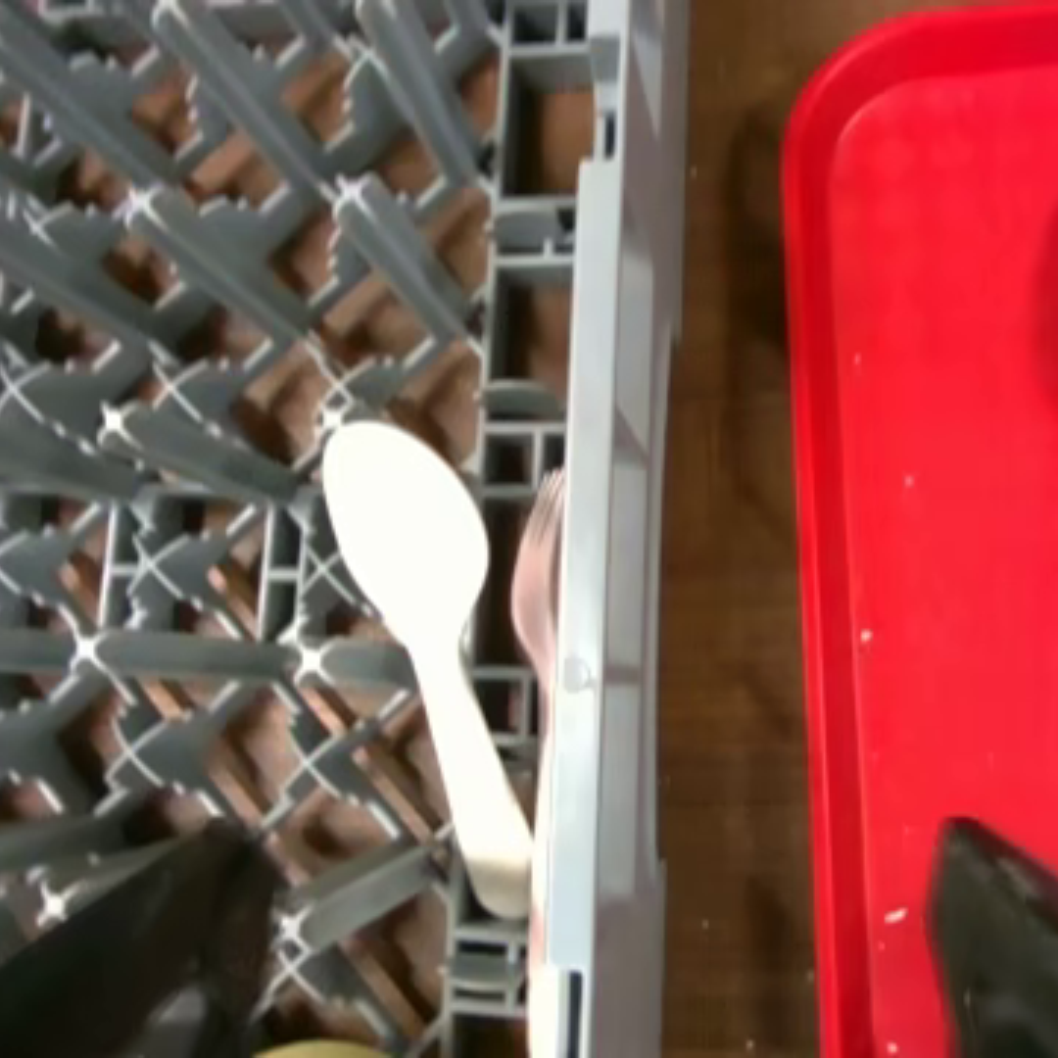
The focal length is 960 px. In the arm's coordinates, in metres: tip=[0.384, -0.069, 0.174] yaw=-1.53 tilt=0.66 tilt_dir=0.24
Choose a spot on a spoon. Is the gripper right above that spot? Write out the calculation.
Spoon: at (389, 483)
Going straight down, the gripper lands at: (694, 770)
Gap right in the image: about -0.063 m
Gap up in the image: about 0.067 m
Image right, in the arm's axes = (cos(yaw), sin(yaw)) = (cos(-1.53), sin(-1.53)) = (0.041, -0.999)
Image up, in the arm's axes = (-sin(yaw), cos(yaw)) = (0.999, 0.041)
Move = gap right * image right + gap up * image up = -0.063 * (0.041, -0.999) + 0.067 * (0.999, 0.041) = (0.064, 0.066) m
New position = tip + move = (0.384, -0.069) + (0.064, 0.066) = (0.448, -0.003) m
Length of the move = sqrt(0.064^2 + 0.066^2) = 0.092 m
Lined up (within 0.02 m)? 0.092 >= 0.02, so no
